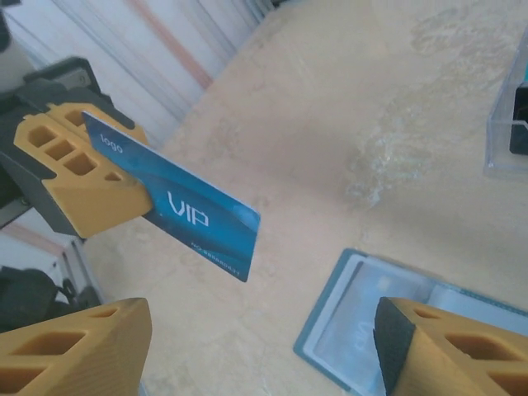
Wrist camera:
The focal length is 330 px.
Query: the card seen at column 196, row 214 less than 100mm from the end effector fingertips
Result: yes
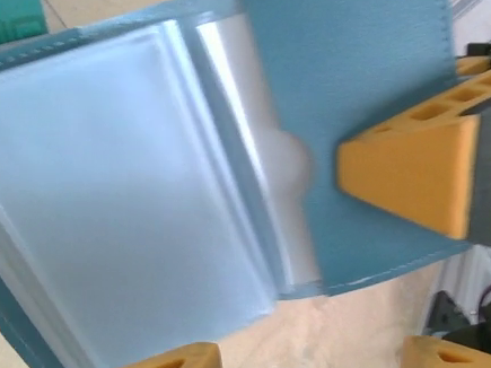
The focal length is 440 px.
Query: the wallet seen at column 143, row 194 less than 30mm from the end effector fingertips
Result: no
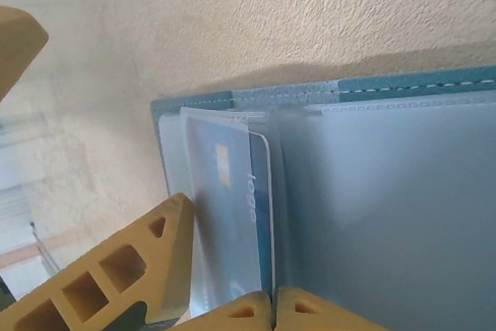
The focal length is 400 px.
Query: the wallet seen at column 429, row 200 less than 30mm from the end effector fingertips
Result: no
